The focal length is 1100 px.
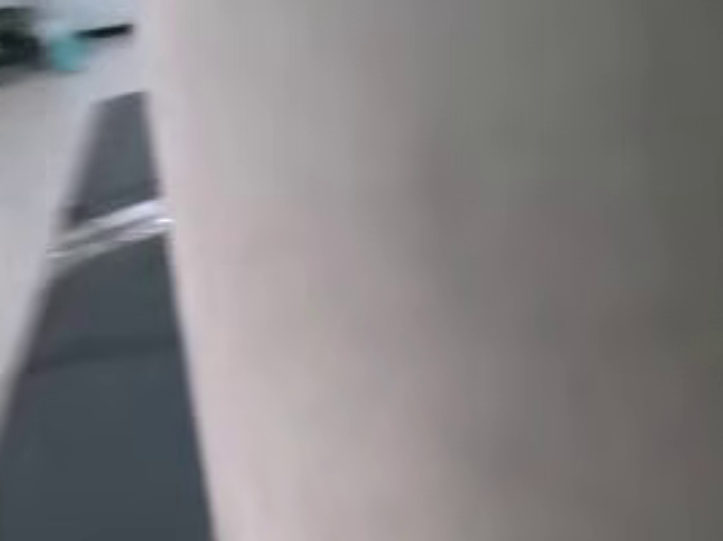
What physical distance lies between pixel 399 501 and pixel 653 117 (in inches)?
0.83

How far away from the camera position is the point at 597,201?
1.67 inches

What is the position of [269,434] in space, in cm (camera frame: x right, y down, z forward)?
(-0.5, 0.8, 5.5)

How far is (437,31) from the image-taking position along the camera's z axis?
1.70 inches

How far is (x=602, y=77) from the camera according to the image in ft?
0.14

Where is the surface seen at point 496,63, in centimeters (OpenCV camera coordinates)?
(0.5, -0.8, 4.3)

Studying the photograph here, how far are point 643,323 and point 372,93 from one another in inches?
0.56

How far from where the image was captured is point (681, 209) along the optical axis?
0.135 feet

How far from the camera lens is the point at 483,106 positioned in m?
0.04

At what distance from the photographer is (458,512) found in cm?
4.9

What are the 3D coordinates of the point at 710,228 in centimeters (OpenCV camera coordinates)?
(1.3, -0.2, 4.1)

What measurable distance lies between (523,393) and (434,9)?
0.02m

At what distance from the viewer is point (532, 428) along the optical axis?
0.151 feet

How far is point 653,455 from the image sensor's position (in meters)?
0.04

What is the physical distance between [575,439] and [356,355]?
11 mm

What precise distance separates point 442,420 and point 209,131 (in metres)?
0.02

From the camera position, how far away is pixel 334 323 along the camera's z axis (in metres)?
0.05
